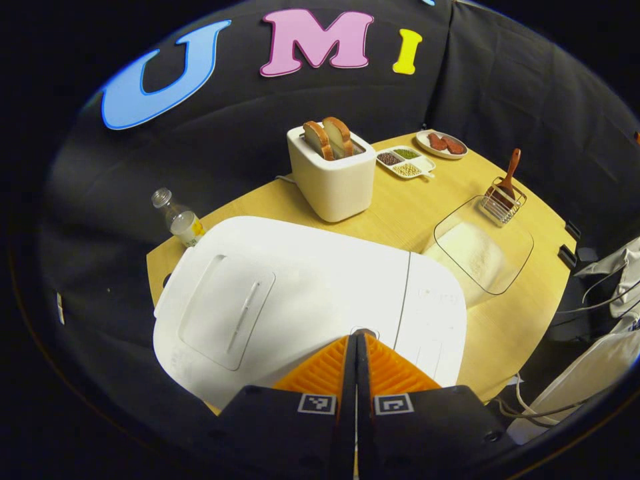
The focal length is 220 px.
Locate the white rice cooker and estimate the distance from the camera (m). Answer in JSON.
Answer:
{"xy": [298, 294], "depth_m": 0.162}

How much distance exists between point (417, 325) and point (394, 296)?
0.106ft

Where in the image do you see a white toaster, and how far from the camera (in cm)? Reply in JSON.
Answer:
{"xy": [332, 173], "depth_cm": 33.9}

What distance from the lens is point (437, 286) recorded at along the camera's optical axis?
0.520ft

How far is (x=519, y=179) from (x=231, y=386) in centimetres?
156.5

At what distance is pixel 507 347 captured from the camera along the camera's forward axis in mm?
249

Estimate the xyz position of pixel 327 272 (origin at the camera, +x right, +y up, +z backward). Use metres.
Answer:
(0.005, -0.030, -0.174)

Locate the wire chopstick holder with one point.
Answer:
[503,203]

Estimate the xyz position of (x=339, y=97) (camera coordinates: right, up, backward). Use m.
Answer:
(0.037, 0.499, -0.516)

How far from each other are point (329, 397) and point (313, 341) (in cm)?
7.7

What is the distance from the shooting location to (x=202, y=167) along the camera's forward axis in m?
0.469

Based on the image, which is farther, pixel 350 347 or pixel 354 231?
pixel 354 231

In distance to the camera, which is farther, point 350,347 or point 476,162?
point 476,162

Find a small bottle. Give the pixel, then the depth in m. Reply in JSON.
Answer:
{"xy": [183, 221], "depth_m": 0.357}

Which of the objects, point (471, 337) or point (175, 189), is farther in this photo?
point (175, 189)

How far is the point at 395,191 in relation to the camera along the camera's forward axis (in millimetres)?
504

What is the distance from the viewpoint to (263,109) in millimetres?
446

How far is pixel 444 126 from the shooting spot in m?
0.806

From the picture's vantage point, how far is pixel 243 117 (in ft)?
1.428

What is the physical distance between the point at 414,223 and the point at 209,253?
0.411m

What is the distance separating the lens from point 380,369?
0.290 feet
